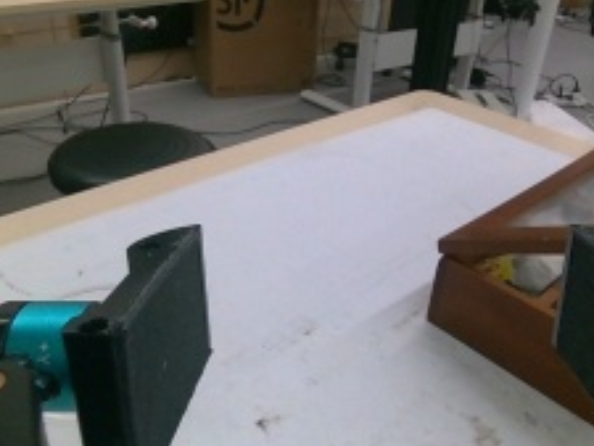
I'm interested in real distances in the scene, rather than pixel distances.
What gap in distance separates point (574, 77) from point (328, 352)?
10.881 feet

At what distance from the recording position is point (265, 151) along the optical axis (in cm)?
59.4

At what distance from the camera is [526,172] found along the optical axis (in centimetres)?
57.8

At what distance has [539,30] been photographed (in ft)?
7.01

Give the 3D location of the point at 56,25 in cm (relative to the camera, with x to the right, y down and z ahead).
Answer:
(-87.7, -72.4, 220.3)

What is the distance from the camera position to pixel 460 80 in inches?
108.32

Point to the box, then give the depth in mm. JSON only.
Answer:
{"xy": [513, 336], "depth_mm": 319}

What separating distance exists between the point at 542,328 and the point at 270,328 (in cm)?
16.1

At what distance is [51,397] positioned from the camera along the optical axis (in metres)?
0.08

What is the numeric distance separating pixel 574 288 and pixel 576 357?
13 mm

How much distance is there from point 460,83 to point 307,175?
7.957 ft

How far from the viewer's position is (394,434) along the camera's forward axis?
0.948 ft

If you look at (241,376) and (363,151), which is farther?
(363,151)

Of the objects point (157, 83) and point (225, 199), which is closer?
point (225, 199)

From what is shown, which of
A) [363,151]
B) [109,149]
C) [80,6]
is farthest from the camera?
[80,6]

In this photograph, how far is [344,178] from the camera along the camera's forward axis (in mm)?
545

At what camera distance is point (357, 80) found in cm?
247.1

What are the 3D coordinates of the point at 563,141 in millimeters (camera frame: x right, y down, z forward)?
(315, -97, 664)
